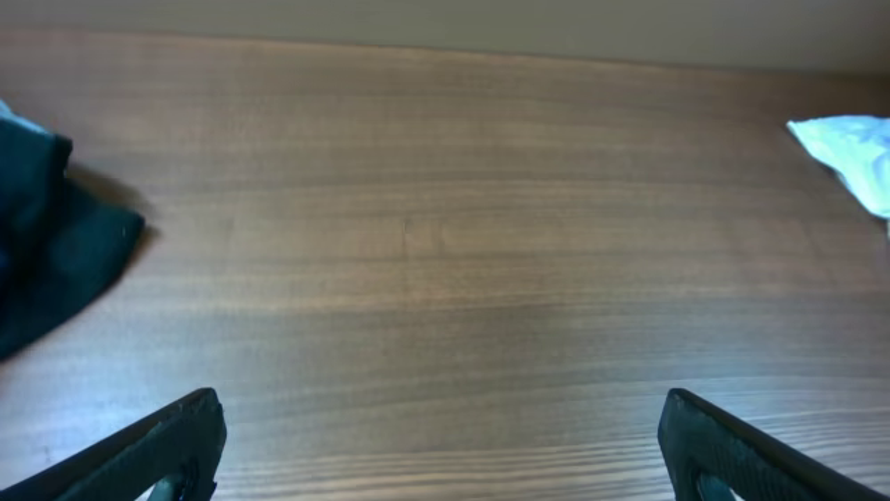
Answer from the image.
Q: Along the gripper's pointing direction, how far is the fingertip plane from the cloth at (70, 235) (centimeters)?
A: 26.2 cm.
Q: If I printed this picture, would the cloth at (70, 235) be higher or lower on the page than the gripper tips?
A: Higher.
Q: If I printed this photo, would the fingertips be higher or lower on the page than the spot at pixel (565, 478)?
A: Higher.
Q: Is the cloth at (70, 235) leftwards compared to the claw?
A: Yes.
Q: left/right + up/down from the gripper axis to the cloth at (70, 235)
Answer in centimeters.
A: Left by 30.7 cm and down by 7.7 cm.
